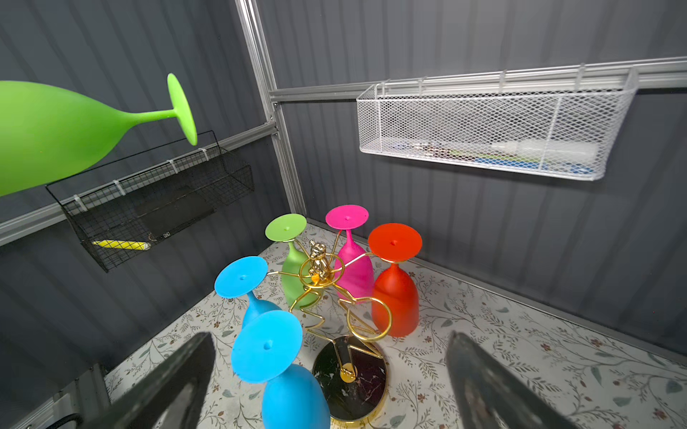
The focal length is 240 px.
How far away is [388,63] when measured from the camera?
54.6 cm

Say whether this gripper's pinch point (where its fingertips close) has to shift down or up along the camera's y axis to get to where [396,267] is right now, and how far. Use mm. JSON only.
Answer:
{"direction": "down", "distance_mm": 35}

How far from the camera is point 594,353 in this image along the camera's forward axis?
1.510 ft

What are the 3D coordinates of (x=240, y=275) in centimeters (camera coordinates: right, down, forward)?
(-13.1, 9.1, 35.1)

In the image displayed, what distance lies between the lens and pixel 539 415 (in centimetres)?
6.0

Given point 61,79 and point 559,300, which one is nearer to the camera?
point 61,79

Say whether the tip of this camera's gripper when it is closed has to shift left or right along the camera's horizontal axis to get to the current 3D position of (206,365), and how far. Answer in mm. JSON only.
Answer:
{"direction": "left", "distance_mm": 43}

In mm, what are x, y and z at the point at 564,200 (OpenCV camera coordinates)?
(447, -15, 458)

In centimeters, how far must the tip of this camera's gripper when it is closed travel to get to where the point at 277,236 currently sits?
33.7

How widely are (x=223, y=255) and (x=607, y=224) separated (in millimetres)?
968

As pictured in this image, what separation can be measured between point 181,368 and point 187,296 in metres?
0.842

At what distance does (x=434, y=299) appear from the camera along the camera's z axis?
0.611m

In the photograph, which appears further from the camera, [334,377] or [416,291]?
[334,377]

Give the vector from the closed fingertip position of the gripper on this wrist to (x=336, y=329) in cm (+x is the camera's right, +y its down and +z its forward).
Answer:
(1.6, 22.7, 49.7)

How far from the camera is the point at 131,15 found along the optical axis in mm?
538

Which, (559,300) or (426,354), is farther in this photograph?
(559,300)

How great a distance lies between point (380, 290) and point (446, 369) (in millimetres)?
246

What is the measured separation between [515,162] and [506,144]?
0.161 ft

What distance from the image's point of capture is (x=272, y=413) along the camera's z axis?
273mm

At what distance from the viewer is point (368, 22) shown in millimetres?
533

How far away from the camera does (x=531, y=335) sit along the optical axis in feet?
1.652

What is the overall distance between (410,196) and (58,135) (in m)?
0.658

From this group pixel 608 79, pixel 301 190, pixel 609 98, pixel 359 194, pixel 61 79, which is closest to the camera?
pixel 609 98

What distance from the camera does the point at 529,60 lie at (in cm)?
39.9

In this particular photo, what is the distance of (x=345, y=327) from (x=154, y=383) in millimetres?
580

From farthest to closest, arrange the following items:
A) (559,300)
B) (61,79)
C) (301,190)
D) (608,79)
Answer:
(301,190) > (559,300) > (61,79) > (608,79)

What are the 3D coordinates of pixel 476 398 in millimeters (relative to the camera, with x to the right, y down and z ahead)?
(50, 61, 83)
